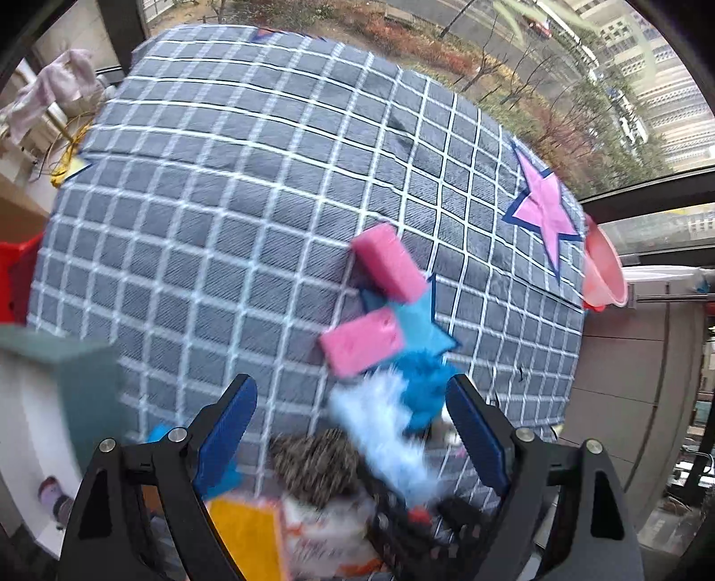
direct distance the light blue fluffy cloth at pixel <368, 410>–the pink sponge at pixel <378, 246> (millimetres): 134
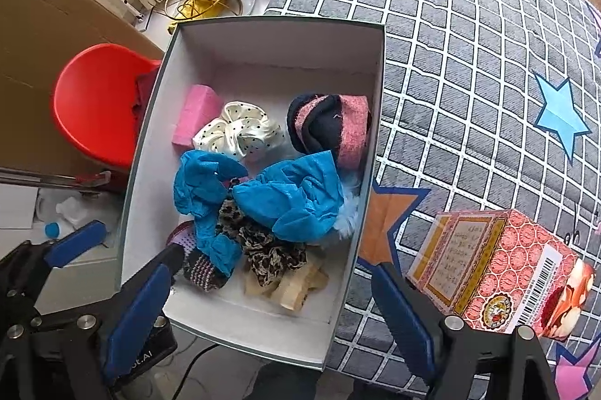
direct distance the leopard-print cloth at pixel <270, 254>–the blue cloth at pixel <295, 197> (millimetres): 59
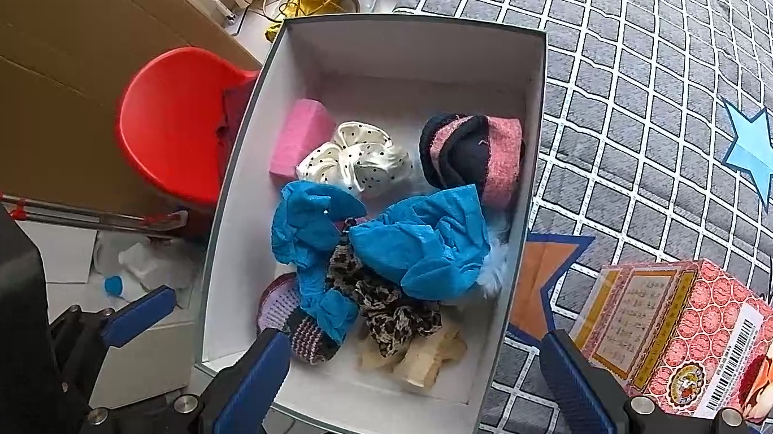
direct distance the patterned carton at pixel <681, 333>–the blue cloth at pixel <427, 244> (millimetres): 140
